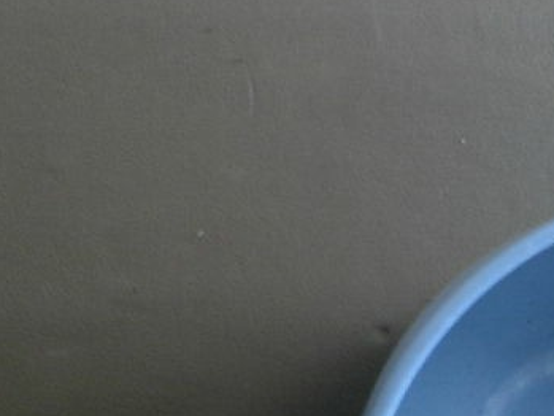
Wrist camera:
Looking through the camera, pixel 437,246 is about 0.18 metres away.
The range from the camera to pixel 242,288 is 0.18 metres.
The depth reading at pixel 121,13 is 0.18 metres.
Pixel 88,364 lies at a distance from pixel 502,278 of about 0.10 metres.
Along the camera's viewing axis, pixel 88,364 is 0.18 metres out.
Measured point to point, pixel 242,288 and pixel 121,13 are 0.07 metres apart.
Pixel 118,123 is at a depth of 0.18 metres.
